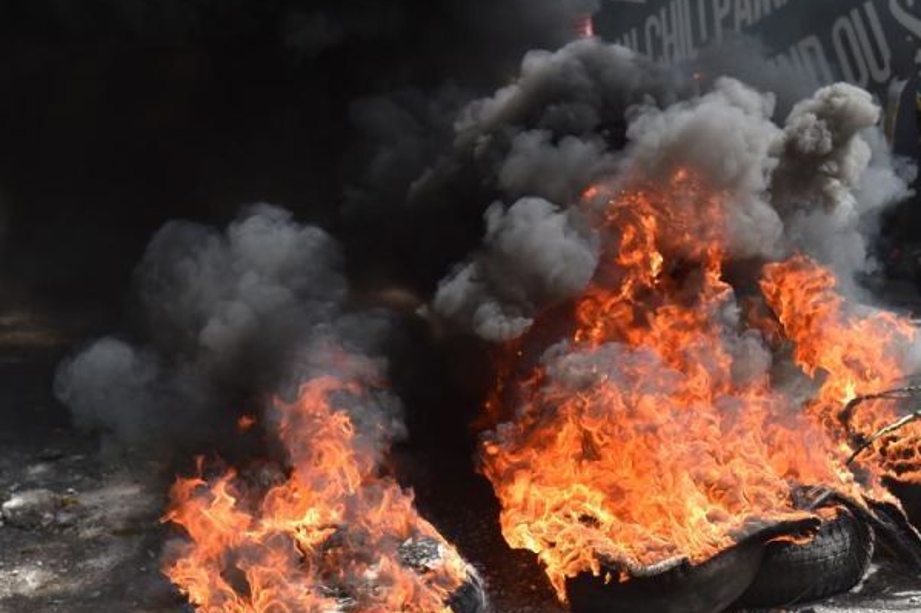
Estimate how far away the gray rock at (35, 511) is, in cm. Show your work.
Opposite edges: (0, 508), (62, 508)
Physical span ~ 32.2 cm
Span in pixels = 62 - 0 = 62 px
Focal length ~ 1240 px
Distance from the camera = focal length * physical span / span in pixels = 1240 * 32.2 / 62 = 644.0 cm
